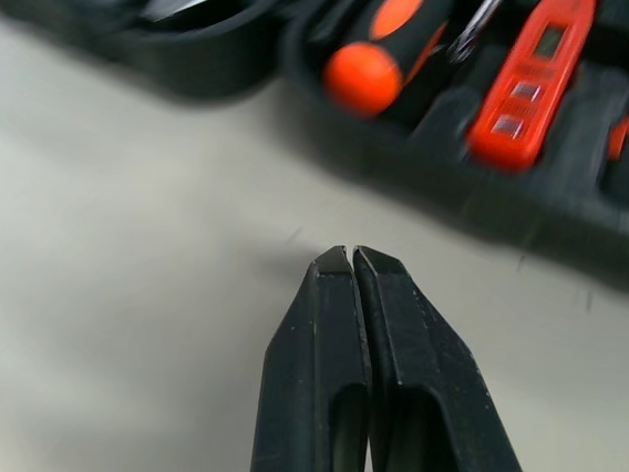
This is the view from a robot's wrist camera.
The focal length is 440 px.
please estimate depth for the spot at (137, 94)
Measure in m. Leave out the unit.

0.142

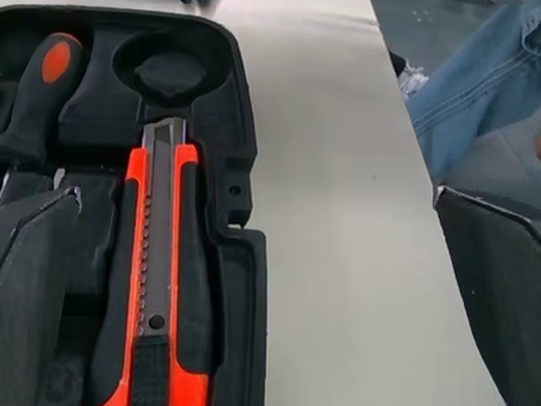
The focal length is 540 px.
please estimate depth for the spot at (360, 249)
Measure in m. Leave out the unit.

0.226

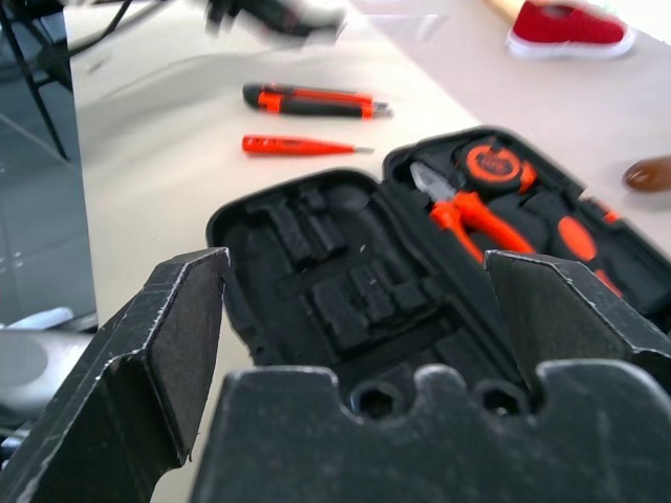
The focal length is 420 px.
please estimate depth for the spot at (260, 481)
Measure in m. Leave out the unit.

0.040

